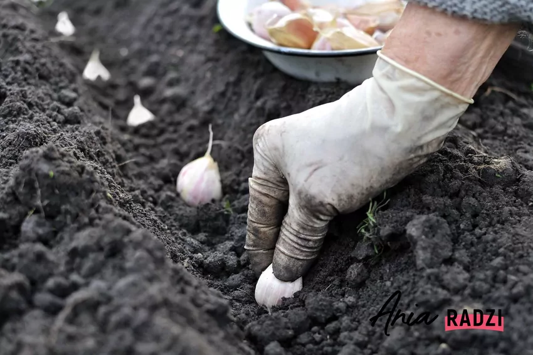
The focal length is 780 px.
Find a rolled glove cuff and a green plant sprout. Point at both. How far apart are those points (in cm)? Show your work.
Rolled glove cuff: at (424, 79), depth ≈ 46.3 cm
Green plant sprout: at (372, 220), depth ≈ 50.2 cm
Offset across the image ≈ 9.0 cm
Depth offset = 50.2 − 46.3 = 3.9 cm
Distance = √(offset across the image² + depth offset²) = √(9.0² + 3.9²) = 9.8 cm
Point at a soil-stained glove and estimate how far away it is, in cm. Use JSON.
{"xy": [339, 162], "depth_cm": 48.8}
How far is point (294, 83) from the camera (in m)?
0.697
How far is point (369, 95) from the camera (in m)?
0.485
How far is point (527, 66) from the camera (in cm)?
69.2
